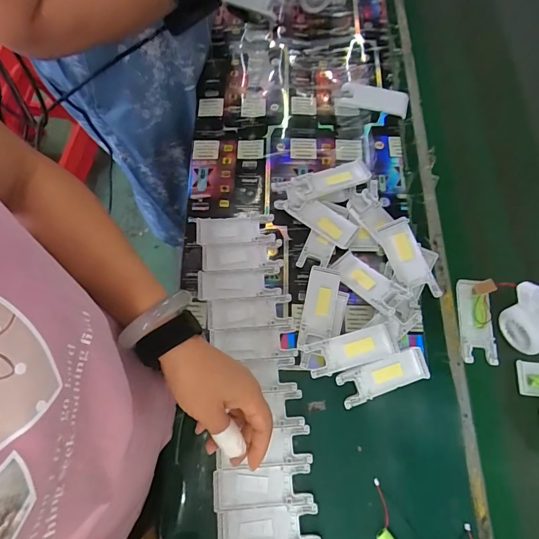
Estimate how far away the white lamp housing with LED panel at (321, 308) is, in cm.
45.9
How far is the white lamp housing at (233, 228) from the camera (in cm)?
50.7
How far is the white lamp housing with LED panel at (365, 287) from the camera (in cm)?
46.4
